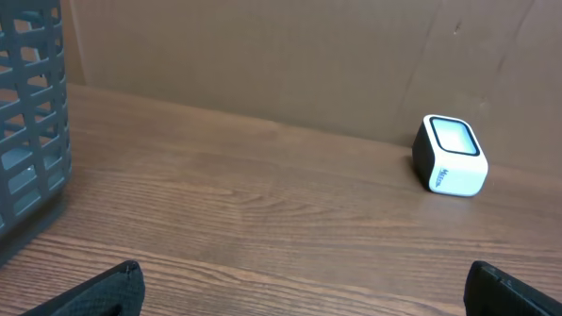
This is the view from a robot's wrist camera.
Should the end effector go left or right so it's aligned with the grey basket at (32,128)? left
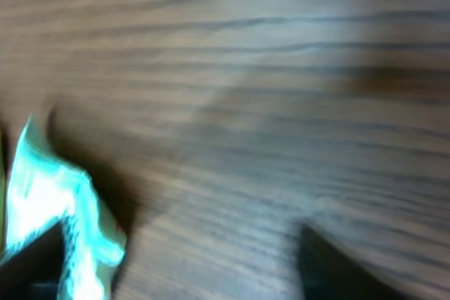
Should the end effector go left or right so it's aligned with the teal packet at (52,195)? left
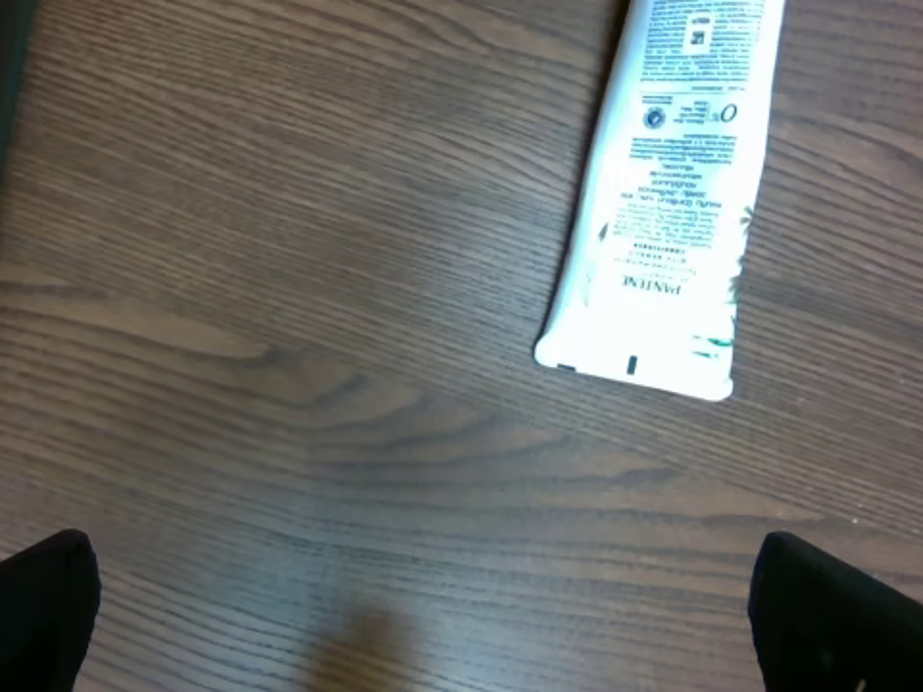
Should the end effector go left or right so it's aligned with the white tube at (639,329)? right
